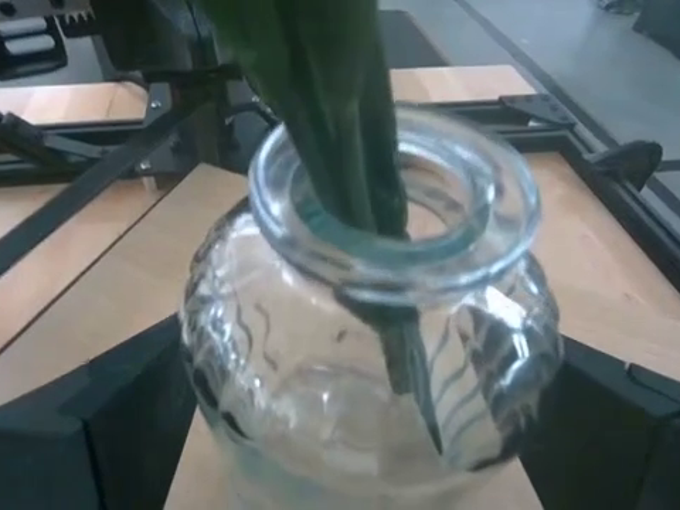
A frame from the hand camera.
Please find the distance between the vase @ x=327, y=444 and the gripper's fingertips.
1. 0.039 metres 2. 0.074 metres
1
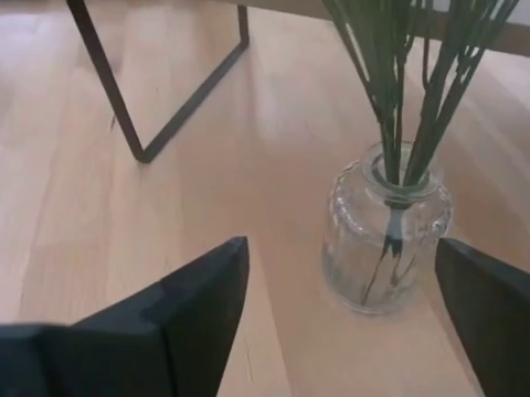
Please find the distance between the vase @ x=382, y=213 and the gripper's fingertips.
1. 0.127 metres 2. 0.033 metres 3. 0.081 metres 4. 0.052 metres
4
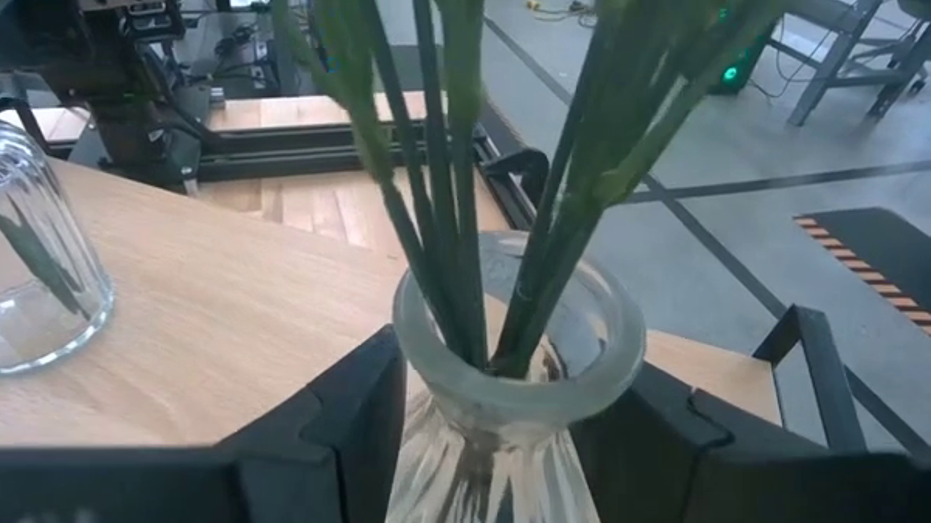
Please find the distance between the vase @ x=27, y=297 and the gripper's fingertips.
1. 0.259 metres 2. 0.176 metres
2
